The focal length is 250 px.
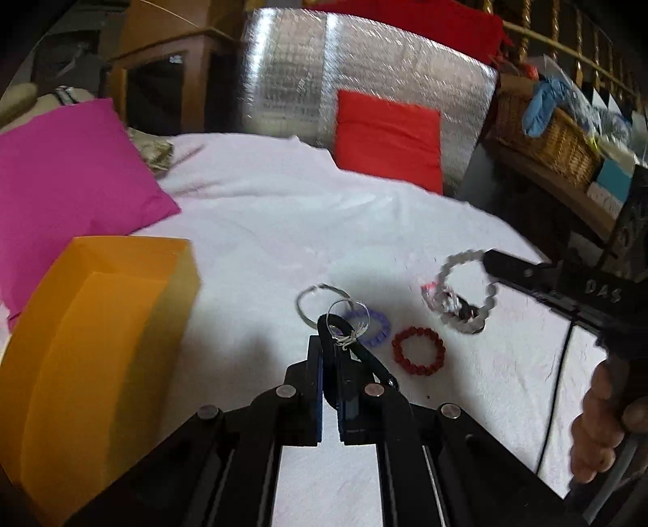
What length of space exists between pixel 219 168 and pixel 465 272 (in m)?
0.523

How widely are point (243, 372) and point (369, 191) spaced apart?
49.4cm

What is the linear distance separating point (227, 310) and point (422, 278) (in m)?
0.258

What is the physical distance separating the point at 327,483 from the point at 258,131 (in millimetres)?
1063

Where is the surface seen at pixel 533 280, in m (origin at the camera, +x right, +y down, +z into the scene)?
(0.134, 0.001, 0.117)

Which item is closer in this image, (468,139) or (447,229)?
(447,229)

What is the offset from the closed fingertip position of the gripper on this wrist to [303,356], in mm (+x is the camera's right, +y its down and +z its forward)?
(-18, 38, 93)

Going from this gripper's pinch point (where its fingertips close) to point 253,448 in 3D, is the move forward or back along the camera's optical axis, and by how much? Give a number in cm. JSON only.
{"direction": "back", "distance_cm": 8.0}

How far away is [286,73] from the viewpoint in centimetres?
68.6

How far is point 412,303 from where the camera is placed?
29.6 centimetres

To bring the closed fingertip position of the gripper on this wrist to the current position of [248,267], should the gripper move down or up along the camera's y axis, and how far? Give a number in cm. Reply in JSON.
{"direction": "up", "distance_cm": 4.9}

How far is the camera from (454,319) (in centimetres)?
28.3

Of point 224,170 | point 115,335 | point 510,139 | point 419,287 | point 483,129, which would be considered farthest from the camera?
point 483,129

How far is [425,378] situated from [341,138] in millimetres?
759

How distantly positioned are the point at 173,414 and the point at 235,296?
142 mm

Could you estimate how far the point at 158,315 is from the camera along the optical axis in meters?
0.162

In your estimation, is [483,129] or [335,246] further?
[483,129]

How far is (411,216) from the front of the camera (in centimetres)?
49.1

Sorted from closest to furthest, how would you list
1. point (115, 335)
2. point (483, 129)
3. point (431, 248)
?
point (115, 335) → point (431, 248) → point (483, 129)

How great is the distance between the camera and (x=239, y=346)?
0.218 m

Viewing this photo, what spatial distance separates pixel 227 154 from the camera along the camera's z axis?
1.579 feet

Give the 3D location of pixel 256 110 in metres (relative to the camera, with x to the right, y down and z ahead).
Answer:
(-0.263, -0.657, 0.788)

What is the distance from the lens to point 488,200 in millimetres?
989

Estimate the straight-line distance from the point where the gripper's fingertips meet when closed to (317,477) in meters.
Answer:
0.114

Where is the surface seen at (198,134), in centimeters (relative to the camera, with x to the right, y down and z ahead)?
(-34.6, -39.7, 54.1)

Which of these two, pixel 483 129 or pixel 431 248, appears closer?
pixel 431 248

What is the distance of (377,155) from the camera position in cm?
71.3
